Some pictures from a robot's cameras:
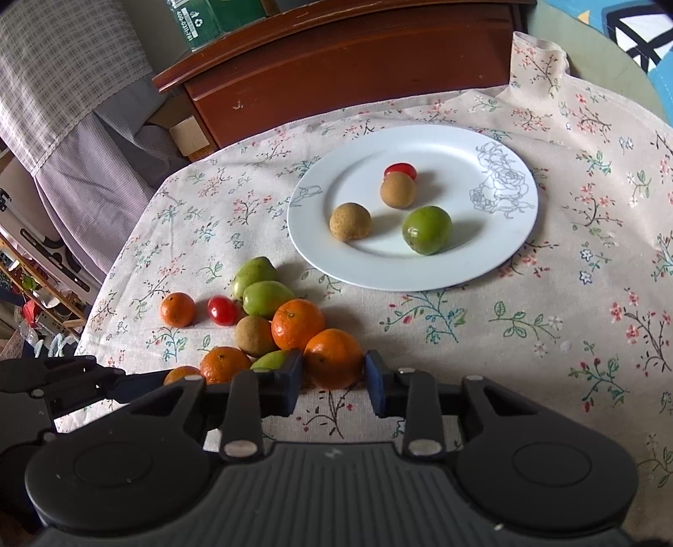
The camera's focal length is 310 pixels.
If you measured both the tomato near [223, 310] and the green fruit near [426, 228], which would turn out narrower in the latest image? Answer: the tomato
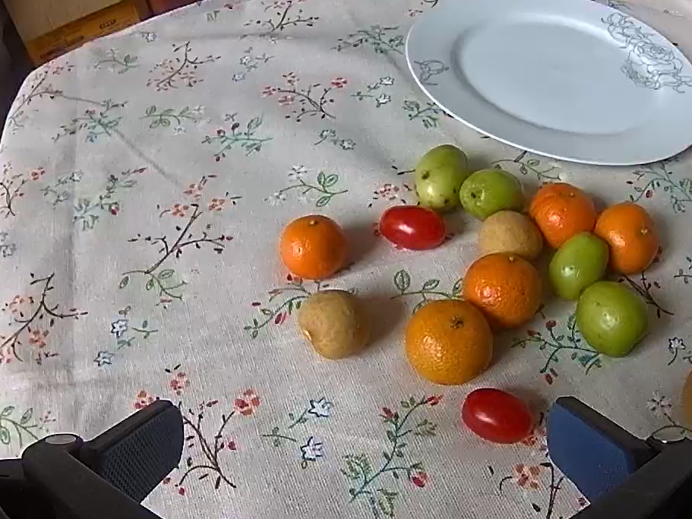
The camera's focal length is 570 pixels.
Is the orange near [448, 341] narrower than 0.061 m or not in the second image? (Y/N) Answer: Y
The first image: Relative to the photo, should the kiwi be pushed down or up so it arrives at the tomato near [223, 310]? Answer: down
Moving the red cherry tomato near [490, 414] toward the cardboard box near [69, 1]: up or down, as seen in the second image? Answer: up
